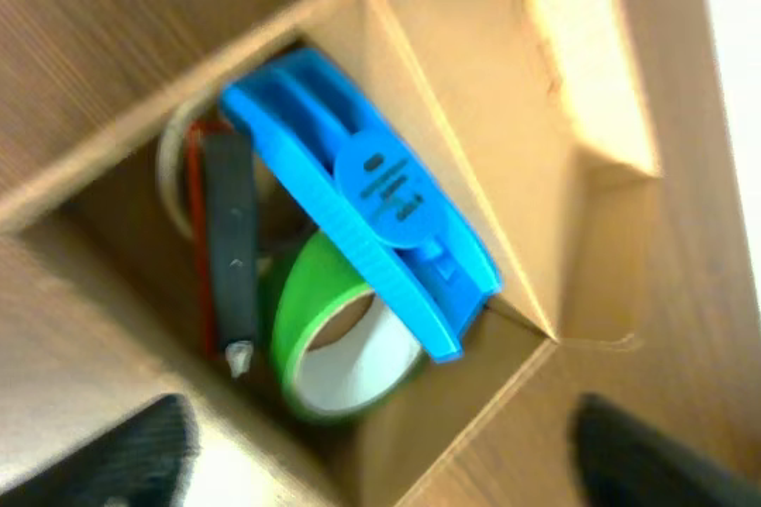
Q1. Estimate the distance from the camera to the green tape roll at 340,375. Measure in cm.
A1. 26.3 cm

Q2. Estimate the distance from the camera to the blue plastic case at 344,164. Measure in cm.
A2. 18.6 cm

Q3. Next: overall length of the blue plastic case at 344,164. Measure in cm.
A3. 14.7 cm

